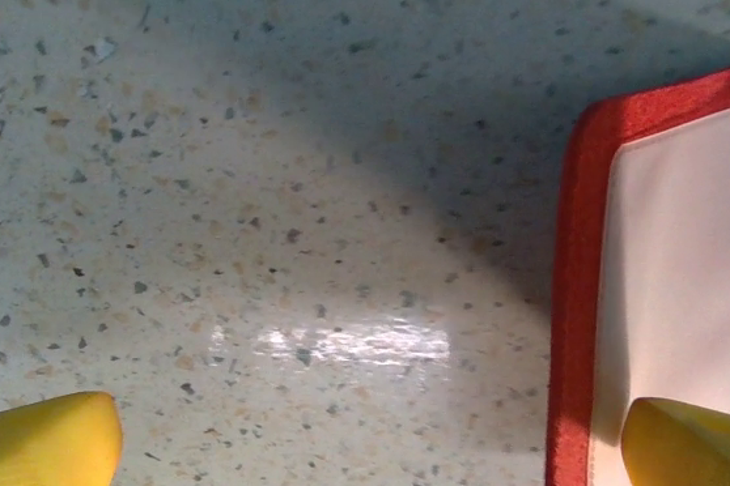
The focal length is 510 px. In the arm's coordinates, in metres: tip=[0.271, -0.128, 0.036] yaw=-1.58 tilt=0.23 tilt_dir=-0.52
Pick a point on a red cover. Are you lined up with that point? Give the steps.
Red cover: pixel (619, 120)
Spot straight below the gripper: (357, 355)
Error right in the picture ≈ 0.051 m
Error up in the picture ≈ 0.053 m
Picture right, in the arm's axes = (cos(yaw), sin(yaw)) = (cos(-1.58), sin(-1.58)) = (-0.009, -1.000)
Picture up, in the arm's axes = (-sin(yaw), cos(yaw)) = (1.000, -0.009)
Move = error right × picture right + error up × picture up = 0.051 × (-0.009, -1.000) + 0.053 × (1.000, -0.009) = (0.053, -0.051) m
Goal = tip + move = (0.271, -0.128) + (0.053, -0.051) = (0.324, -0.179) m
Length of the move = √(0.053² + (-0.051)²) = 0.074 m
Lined up (within 0.02 m)? 0.074 ≥ 0.02, so no
